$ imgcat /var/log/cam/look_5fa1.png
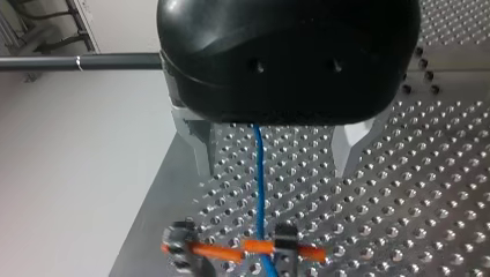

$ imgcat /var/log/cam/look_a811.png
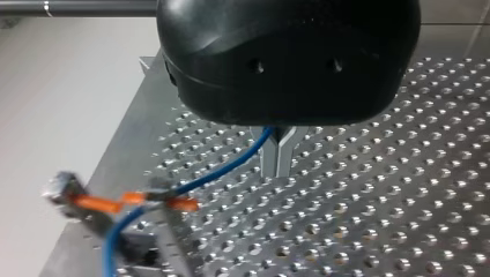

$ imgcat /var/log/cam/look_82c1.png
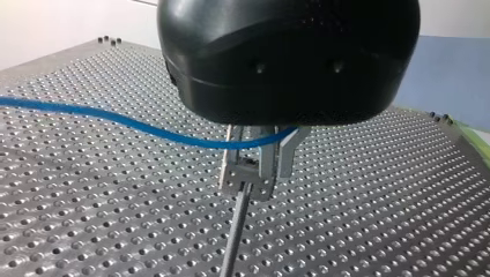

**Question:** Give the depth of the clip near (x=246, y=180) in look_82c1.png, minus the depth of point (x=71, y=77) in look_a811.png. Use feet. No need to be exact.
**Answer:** -5

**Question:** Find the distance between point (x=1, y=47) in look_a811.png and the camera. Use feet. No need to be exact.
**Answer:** 6

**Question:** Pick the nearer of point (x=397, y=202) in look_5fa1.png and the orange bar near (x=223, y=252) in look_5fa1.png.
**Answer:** orange bar near (x=223, y=252) in look_5fa1.png

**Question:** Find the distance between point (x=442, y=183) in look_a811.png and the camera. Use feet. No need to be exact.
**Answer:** 1

